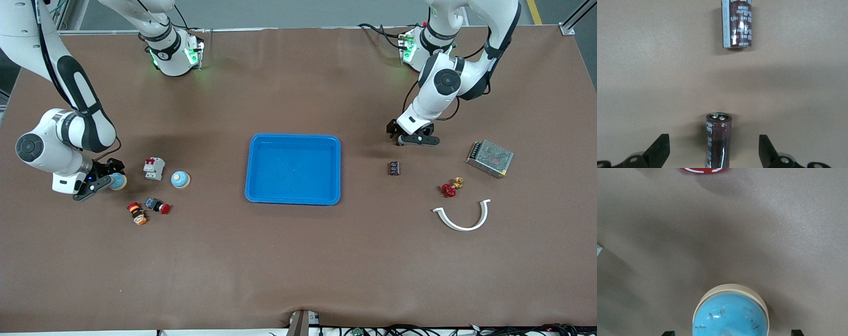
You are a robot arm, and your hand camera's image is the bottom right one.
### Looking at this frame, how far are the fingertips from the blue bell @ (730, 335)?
1.2 in

